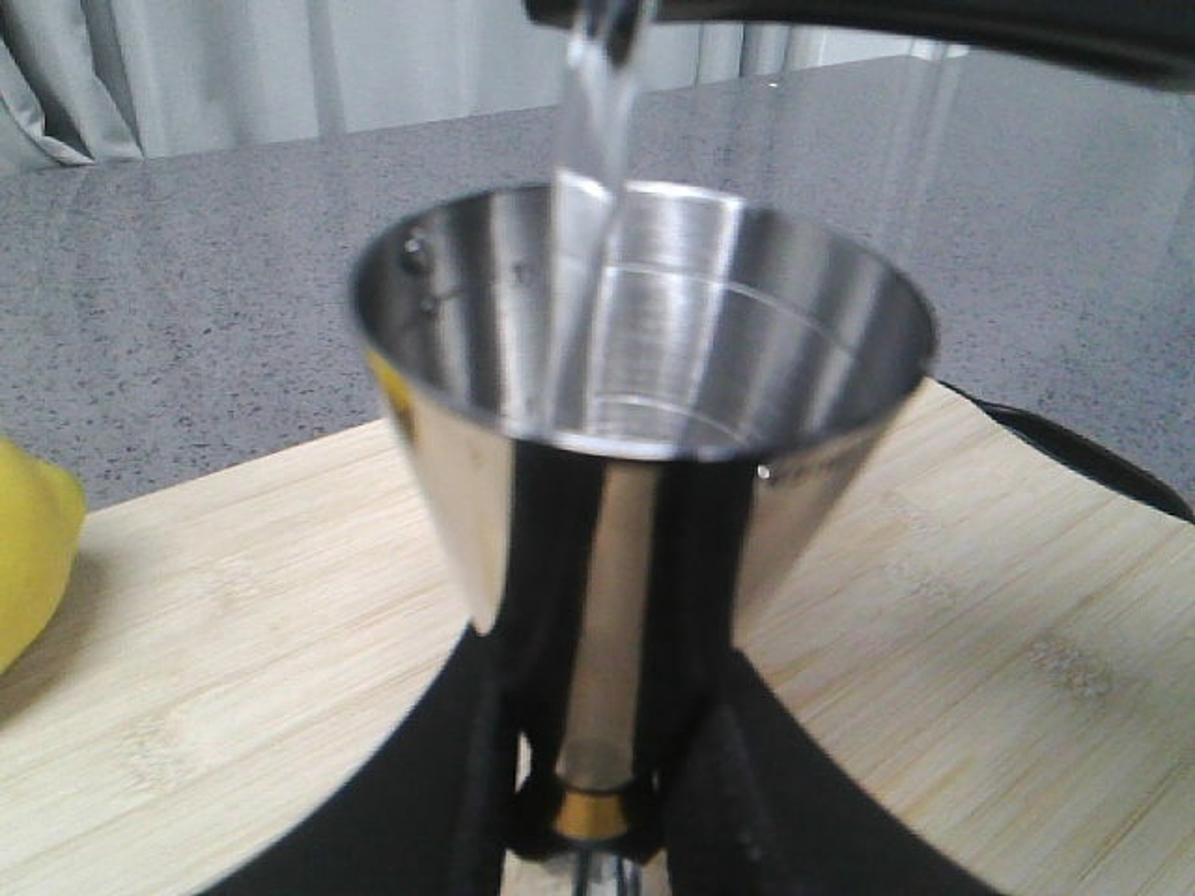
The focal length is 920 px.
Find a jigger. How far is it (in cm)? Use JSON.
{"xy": [632, 458], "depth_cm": 6.1}
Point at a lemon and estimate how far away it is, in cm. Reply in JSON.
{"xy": [43, 504], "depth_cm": 19.8}
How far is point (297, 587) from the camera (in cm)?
24.2
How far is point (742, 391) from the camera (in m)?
0.11
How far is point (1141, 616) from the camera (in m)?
0.25
